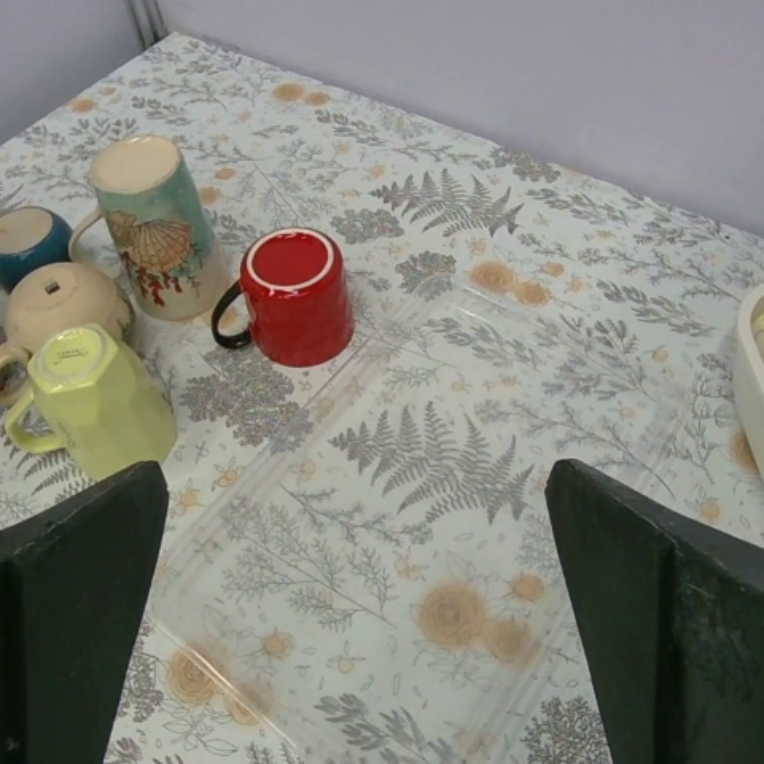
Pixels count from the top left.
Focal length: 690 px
[INFO] L/R offset from the gripper to the red mug near (290, 282): left: 5.3 cm
[INFO] end effector lateral offset to the yellow mug near (93, 393): left: 17.9 cm
[INFO] fingertips to the yellow mug near (93, 393) along approach axis: 21.2 cm
[INFO] forward TCP travel left to the red mug near (290, 282): 32.1 cm
